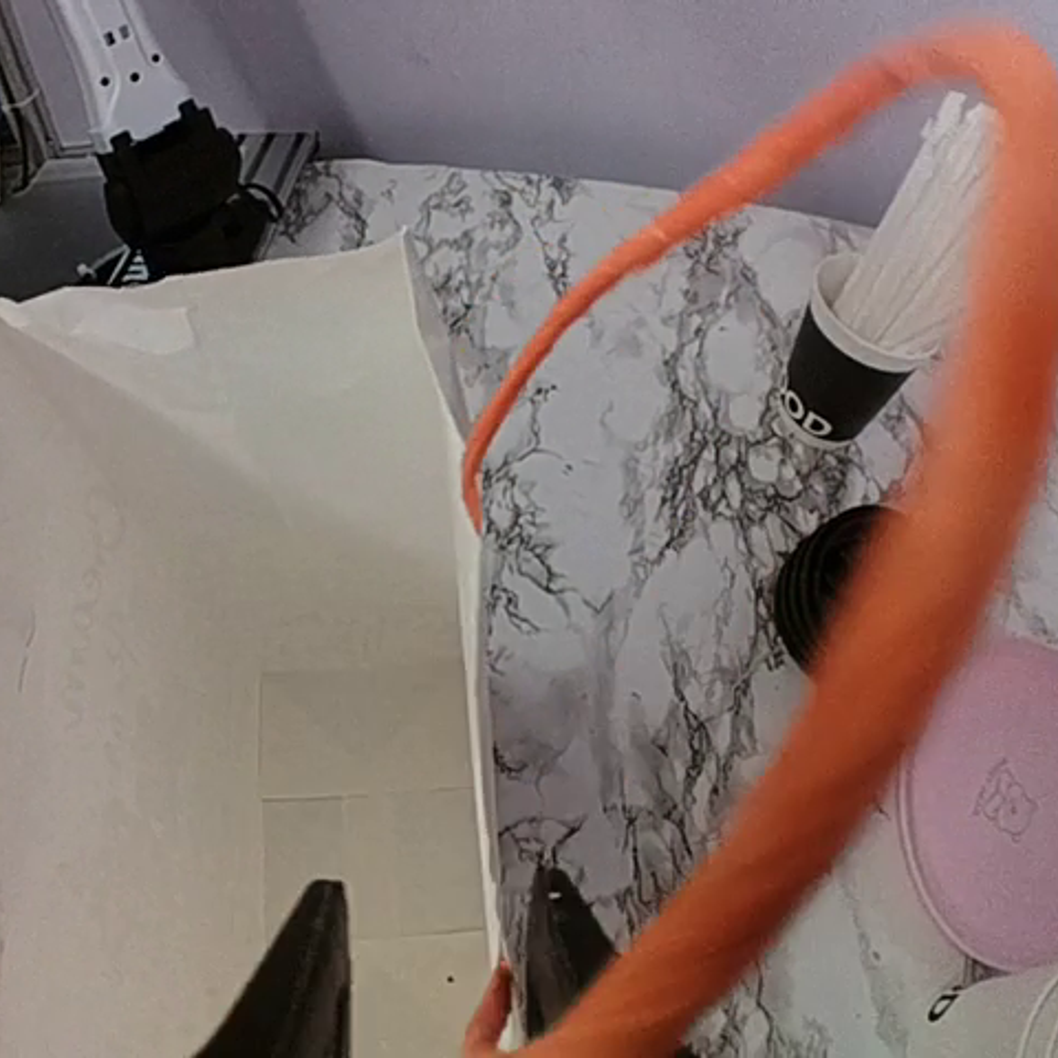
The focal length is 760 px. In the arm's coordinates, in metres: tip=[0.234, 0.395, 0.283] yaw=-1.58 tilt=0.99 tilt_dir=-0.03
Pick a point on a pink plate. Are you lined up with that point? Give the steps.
Pink plate: at (1017, 787)
Spot straight below the gripper: (421, 924)
Gap right in the image ≈ 0.351 m
Gap up in the image ≈ 0.030 m
Image right, in the arm's axes = (cos(yaw), sin(yaw)) = (cos(-1.58), sin(-1.58)) = (-0.009, -1.000)
Image up, in the arm's axes = (-sin(yaw), cos(yaw)) = (1.000, -0.009)
Move = gap right × image right + gap up × image up = 0.351 × (-0.009, -1.000) + 0.030 × (1.000, -0.009) = (0.027, -0.351) m
Goal = tip + move = (0.234, 0.395) + (0.027, -0.351) = (0.261, 0.044) m
Length of the move = √(0.027² + (-0.351)²) = 0.352 m
Lined up (within 0.02 m)? 0.352 ≥ 0.02, so no
